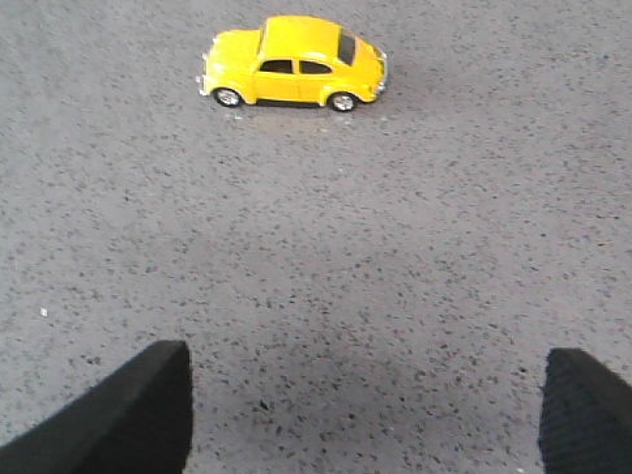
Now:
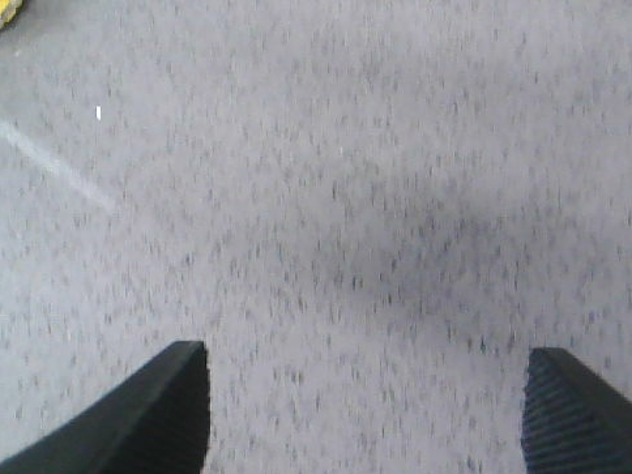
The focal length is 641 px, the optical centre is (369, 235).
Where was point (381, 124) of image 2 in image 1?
[169, 140]
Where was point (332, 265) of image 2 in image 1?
[126, 257]
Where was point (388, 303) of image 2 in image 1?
[181, 280]
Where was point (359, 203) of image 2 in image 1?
[151, 203]
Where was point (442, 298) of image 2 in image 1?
[230, 268]
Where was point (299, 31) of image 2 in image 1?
[91, 76]
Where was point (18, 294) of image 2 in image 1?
out of view
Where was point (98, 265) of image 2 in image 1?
out of view
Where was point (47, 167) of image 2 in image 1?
out of view
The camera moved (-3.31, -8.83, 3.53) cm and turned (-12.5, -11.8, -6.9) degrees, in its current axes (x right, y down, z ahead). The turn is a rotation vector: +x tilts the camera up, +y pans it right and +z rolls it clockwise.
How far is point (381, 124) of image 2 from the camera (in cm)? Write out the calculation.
Same point in image 1: (169, 140)
Lens distortion: small
Corrected for the turn = (169, 140) rotated by (12.5, 11.8, 6.9) degrees = (321, -20)
Parallax in y = -20 - 124 = -144 px
Pixels from centre = -20 - 235 = -255 px
Depth = (focal length × move down - pixels from centre × move ahead) / parallax = (641 × (-8.83) - (-255) × 3.53) / (-144) = (-5660.03 - (-900.15)) / (-144) = -4759.88 / (-144) = 33.1 cm
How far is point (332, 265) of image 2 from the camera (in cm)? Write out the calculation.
Same point in image 1: (126, 257)
Lens distortion: small
Corrected for the turn = (126, 257) rotated by (12.5, 11.8, 6.9) degrees = (272, 97)
Parallax in y = 97 - 265 = -168 px
Pixels from centre = 97 - 235 = -138 px
Depth = (focal length × move down - pixels from centre × move ahead) / parallax = (641 × (-8.83) - (-138) × 3.53) / (-168) = (-5660.03 - (-487.14)) / (-168) = -5172.89 / (-168) = 30.8 cm
